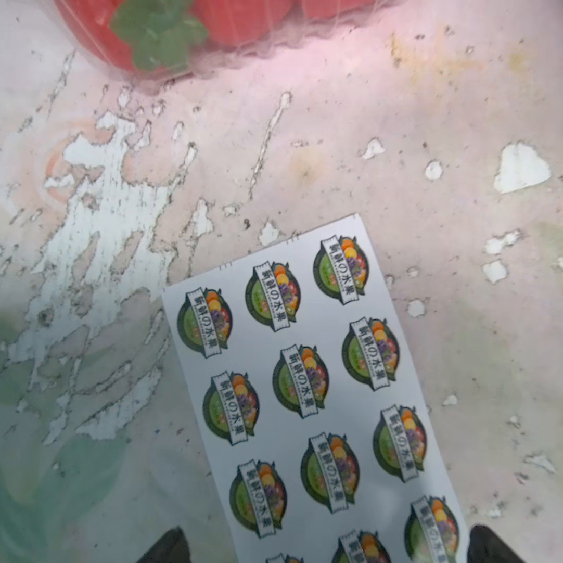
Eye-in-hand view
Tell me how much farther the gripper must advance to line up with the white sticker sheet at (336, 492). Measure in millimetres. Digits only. 17
